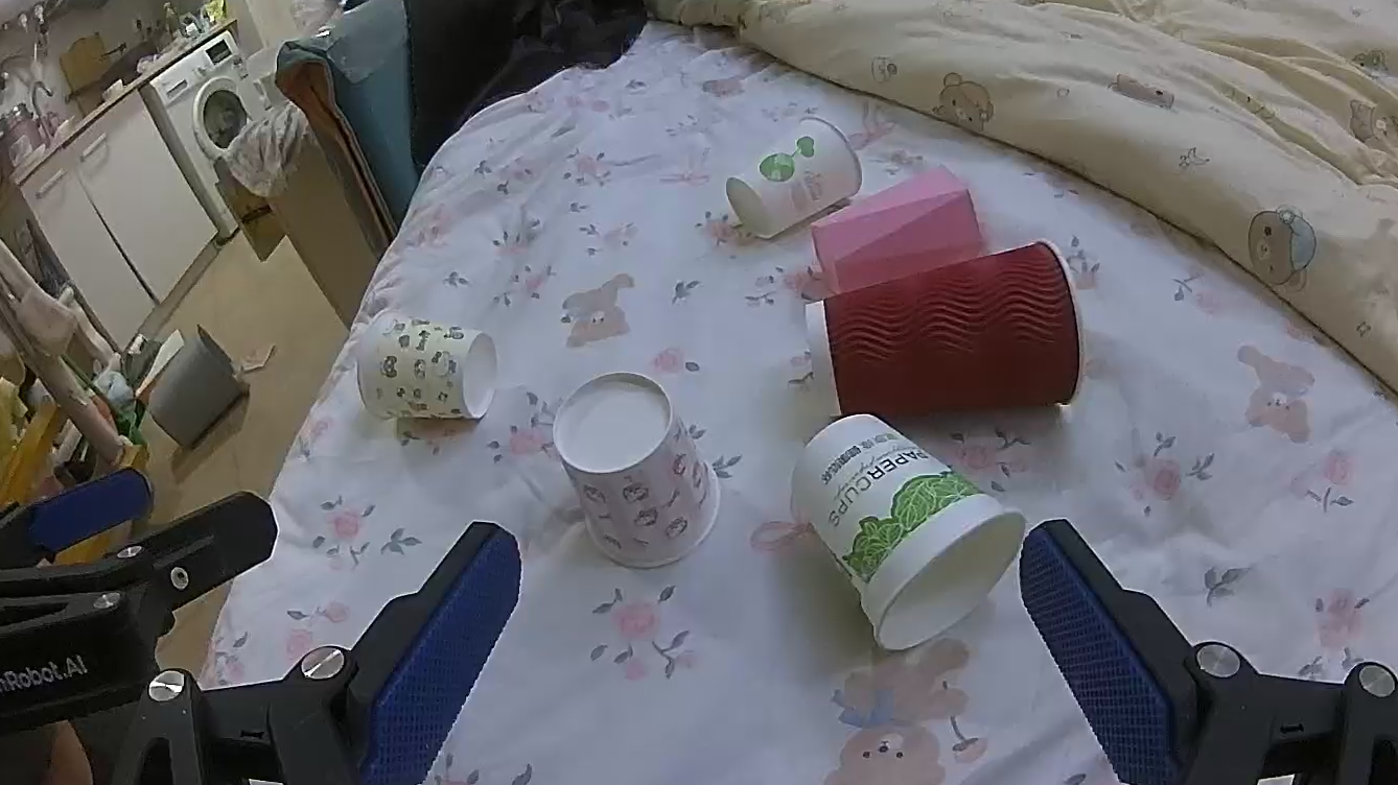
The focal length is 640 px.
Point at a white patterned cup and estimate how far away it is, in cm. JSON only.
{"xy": [639, 475], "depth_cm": 24.8}
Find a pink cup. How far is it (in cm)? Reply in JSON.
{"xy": [893, 230], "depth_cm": 37.6}
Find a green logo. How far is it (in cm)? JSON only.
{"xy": [795, 175], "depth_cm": 43.2}
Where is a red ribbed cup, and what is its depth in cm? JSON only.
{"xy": [953, 328], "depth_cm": 28.5}
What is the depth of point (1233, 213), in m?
0.325
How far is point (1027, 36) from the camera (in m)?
0.491
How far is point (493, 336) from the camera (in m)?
0.415
